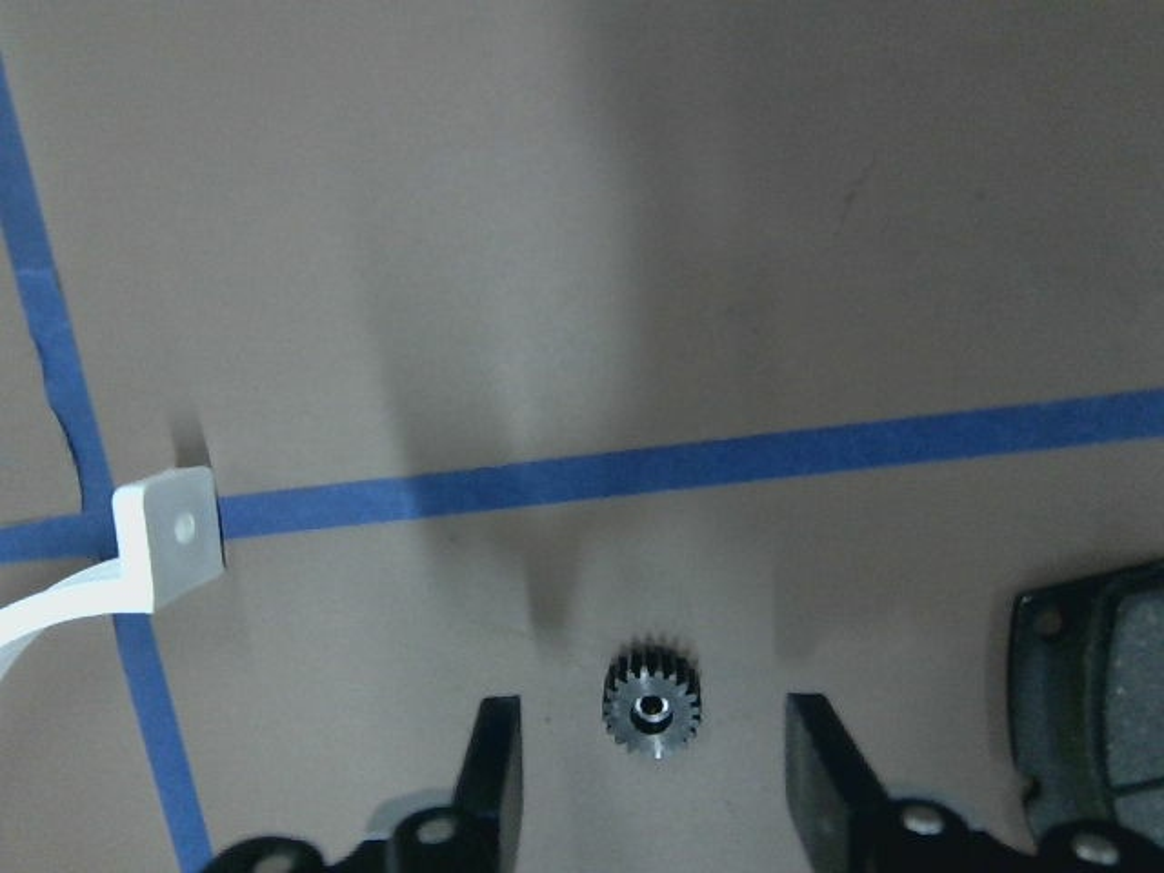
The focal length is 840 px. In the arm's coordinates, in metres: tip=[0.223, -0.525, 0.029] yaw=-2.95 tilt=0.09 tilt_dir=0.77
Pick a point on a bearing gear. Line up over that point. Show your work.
Bearing gear: pixel (652, 708)
Spot straight below the gripper: (652, 691)
Error right in the picture ≈ 0.000 m
Error up in the picture ≈ -0.005 m
Picture right, in the arm's axes = (cos(yaw), sin(yaw)) = (cos(-2.95), sin(-2.95)) = (-0.982, -0.190)
Picture up, in the arm's axes = (-sin(yaw), cos(yaw)) = (0.190, -0.982)
Move = error right × picture right + error up × picture up = 0.000 × (-0.982, -0.190) + (-0.005) × (0.190, -0.982) = (-0.001, 0.005) m
Goal = tip + move = (0.223, -0.525) + (-0.001, 0.005) = (0.222, -0.520) m
Length of the move = √((-0.001)² + 0.005²) = 0.005 m
Already lined up (within 0.02 m)? 0.005 < 0.02, so yes
